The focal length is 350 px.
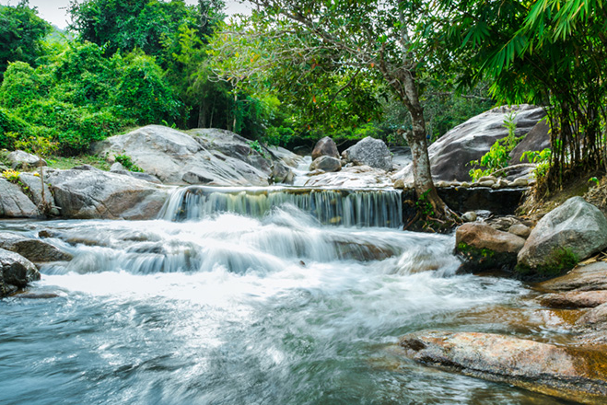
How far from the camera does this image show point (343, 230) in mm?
8218

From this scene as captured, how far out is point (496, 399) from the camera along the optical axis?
2107mm

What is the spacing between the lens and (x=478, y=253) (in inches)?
214

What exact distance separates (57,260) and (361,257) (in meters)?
4.94

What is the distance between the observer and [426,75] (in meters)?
8.91

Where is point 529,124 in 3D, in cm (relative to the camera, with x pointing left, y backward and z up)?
(-734, -1214, 253)

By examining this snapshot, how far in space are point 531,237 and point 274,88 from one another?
18.5ft

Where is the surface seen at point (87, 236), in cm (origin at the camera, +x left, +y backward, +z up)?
(383, -597, -59)

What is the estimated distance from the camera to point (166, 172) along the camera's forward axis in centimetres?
1236

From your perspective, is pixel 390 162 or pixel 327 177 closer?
pixel 327 177

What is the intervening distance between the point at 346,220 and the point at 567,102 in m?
4.72

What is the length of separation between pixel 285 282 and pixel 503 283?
296cm

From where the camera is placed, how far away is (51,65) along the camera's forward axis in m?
16.3

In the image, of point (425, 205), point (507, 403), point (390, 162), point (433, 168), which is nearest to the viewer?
point (507, 403)

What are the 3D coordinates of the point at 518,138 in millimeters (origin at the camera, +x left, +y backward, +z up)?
(-6513, -11301, 1941)

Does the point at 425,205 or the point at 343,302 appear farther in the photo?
the point at 425,205

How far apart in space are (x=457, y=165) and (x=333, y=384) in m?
11.0

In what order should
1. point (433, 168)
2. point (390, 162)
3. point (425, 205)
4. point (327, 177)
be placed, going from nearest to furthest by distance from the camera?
1. point (425, 205)
2. point (433, 168)
3. point (327, 177)
4. point (390, 162)

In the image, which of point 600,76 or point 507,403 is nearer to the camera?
point 507,403

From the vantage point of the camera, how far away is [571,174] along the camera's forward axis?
231 inches

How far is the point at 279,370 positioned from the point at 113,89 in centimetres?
1694

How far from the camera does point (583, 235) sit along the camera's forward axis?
4391 millimetres

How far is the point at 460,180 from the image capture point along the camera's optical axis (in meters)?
11.8
